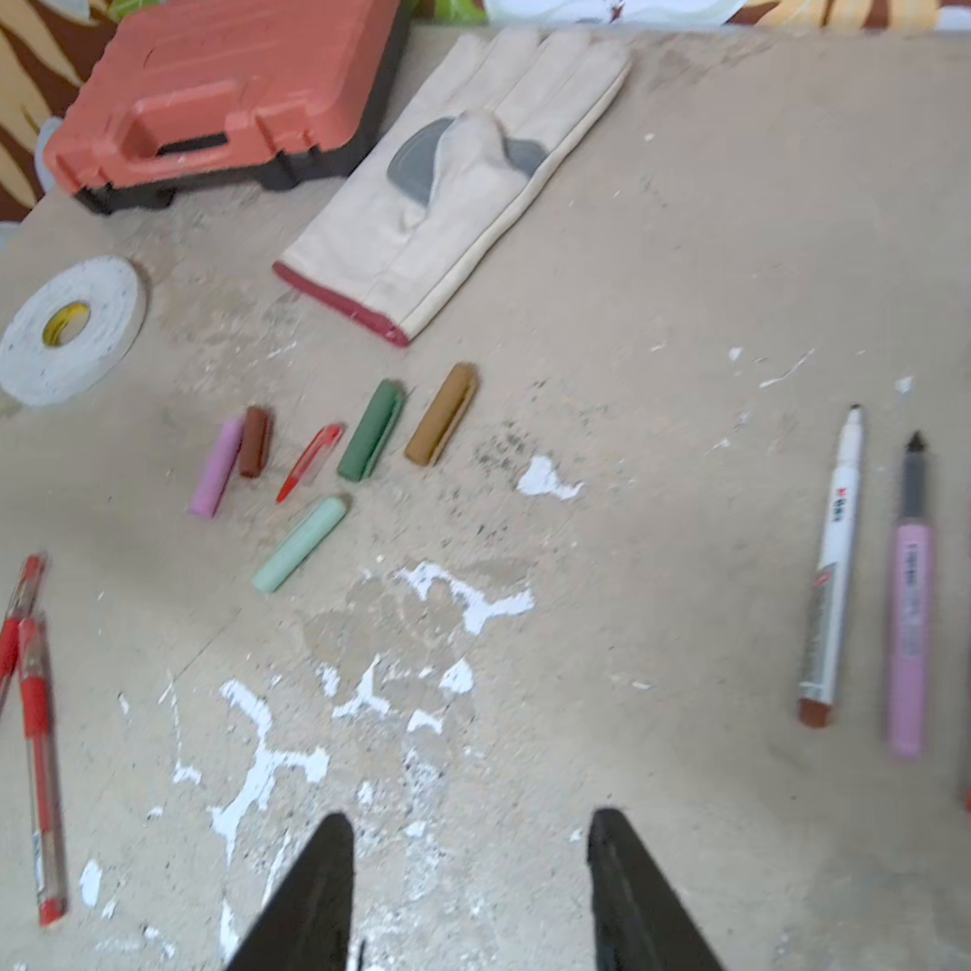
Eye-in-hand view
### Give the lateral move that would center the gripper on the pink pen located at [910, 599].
164 millimeters right

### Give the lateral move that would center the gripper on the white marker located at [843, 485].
154 millimeters right

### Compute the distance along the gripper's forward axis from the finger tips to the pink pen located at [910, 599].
126 millimeters

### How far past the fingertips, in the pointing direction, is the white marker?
165 millimeters

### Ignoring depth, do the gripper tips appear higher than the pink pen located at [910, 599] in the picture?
no

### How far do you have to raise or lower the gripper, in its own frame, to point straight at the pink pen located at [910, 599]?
43 millimeters down

